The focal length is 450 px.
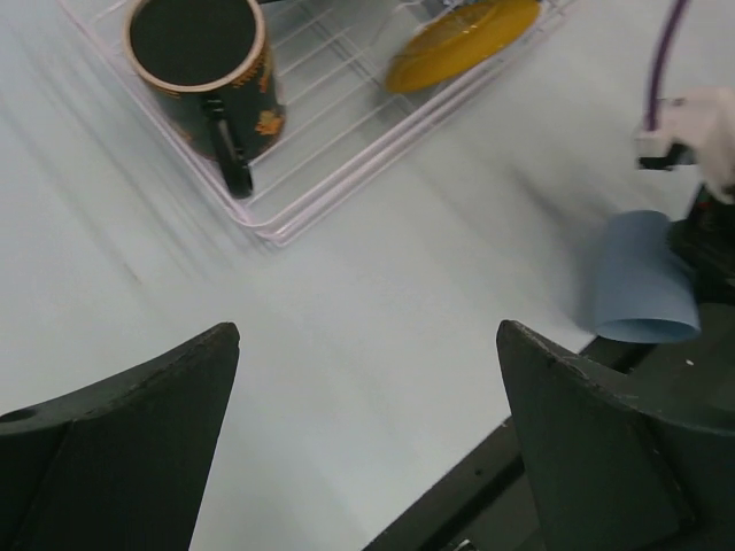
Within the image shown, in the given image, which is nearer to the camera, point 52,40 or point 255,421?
point 255,421

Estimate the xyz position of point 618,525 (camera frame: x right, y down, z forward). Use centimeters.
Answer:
(4.3, 4.2, 7.7)

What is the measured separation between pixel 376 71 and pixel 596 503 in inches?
18.51

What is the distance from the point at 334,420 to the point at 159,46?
32.5 centimetres

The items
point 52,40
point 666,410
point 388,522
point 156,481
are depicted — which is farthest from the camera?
point 52,40

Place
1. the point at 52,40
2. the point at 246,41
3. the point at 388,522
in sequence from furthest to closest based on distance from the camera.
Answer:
1. the point at 52,40
2. the point at 388,522
3. the point at 246,41

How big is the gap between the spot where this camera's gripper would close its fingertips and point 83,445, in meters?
0.09

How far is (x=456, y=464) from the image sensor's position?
38.6 centimetres

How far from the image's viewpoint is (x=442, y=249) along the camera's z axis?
0.43 metres

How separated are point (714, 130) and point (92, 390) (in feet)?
1.22

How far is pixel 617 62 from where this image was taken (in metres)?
0.49

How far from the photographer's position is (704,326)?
0.42m

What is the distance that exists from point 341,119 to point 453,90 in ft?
0.40

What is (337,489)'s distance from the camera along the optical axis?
0.38 metres

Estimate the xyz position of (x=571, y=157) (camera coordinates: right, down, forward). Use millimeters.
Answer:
(207, -125, 462)

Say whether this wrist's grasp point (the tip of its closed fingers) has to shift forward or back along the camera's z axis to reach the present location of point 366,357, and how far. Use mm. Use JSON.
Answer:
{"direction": "forward", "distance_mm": 253}

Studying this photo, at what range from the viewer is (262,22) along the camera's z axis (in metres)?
0.33

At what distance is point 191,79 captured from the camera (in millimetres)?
321

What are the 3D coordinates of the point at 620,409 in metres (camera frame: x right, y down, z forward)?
(0.042, 0.022, 0.075)

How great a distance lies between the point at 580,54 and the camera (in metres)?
0.49

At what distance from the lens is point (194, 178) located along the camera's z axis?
17.10 inches

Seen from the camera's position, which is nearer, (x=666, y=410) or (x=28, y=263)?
(x=666, y=410)

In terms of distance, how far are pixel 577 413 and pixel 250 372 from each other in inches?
13.49

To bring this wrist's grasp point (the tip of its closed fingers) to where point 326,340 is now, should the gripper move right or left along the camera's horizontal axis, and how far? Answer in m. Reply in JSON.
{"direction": "left", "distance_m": 0.038}

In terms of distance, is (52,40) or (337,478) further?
(52,40)

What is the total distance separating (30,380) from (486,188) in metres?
0.45

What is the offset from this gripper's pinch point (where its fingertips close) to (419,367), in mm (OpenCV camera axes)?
(45, 62, 254)
